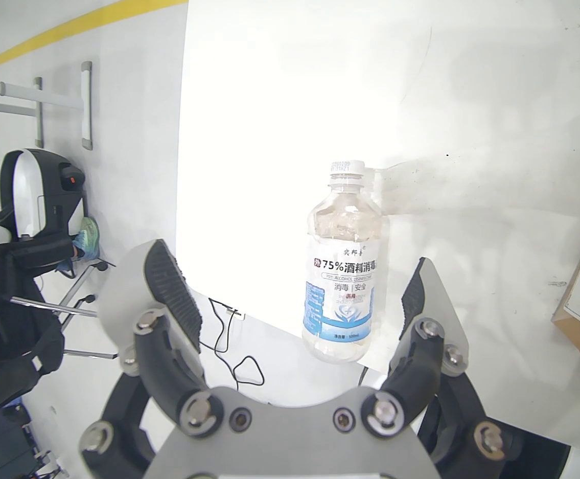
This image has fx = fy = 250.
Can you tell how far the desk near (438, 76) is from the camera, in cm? about 19.7 centimetres
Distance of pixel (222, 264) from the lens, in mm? about 336 millimetres
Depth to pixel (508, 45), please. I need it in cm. about 17.1 centimetres
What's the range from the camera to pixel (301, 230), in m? about 0.277 metres
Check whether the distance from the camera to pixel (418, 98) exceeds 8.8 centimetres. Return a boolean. true
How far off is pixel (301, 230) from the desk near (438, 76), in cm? about 18.6 centimetres
